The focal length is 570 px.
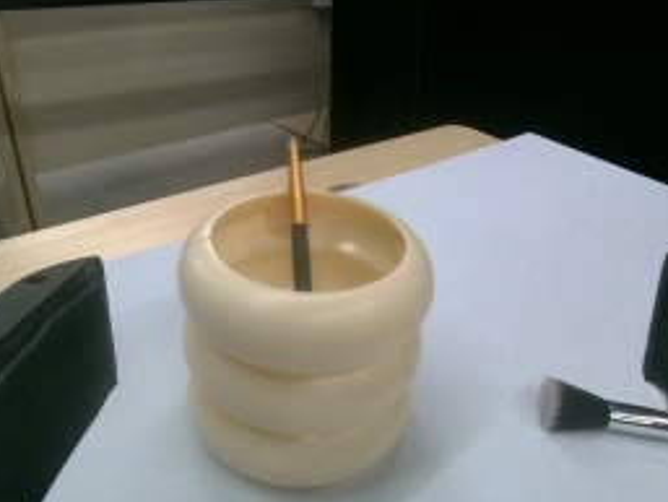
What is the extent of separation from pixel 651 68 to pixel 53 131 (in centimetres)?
130.4

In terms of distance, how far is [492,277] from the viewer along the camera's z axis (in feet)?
1.27

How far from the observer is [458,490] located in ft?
0.80

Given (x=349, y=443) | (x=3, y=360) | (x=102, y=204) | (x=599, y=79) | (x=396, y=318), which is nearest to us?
(x=3, y=360)

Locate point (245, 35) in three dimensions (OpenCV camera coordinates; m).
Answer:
(-0.254, -0.618, 1.596)

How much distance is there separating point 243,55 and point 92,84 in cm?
44.7

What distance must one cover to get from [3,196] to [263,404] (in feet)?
4.73

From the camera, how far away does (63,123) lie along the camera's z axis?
1369 millimetres

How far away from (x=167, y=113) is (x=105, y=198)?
0.35m

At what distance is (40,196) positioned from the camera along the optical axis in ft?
4.71

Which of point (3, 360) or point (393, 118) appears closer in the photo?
point (3, 360)

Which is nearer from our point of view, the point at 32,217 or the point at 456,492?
the point at 456,492

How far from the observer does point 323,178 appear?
0.54 m

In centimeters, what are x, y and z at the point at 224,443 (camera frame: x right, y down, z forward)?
(-4.5, 7.9, 23.1)

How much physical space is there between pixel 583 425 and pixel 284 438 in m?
0.15

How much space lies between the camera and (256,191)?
51.3 centimetres

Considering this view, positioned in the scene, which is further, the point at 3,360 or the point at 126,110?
the point at 126,110

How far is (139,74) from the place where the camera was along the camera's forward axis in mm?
1437

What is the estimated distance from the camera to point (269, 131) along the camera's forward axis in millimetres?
2145

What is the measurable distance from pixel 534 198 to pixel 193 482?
37.4cm

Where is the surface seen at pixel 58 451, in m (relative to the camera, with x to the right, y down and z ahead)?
(-0.036, 0.026, 0.073)

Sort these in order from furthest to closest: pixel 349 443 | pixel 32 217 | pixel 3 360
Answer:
1. pixel 32 217
2. pixel 349 443
3. pixel 3 360

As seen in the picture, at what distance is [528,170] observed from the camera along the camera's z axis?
0.55 meters
